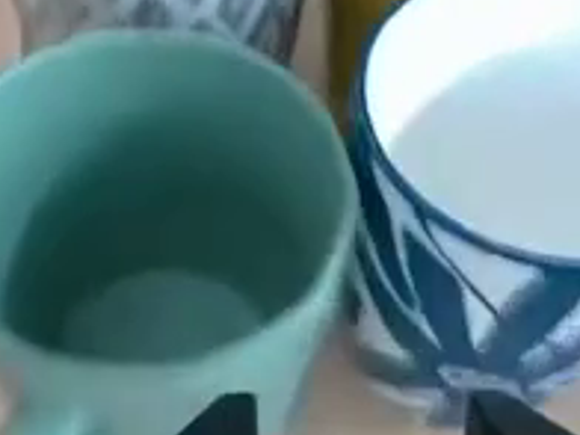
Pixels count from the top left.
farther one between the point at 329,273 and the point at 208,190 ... point at 208,190
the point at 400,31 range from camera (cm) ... 20.7
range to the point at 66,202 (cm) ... 23.8
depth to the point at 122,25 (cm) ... 23.4
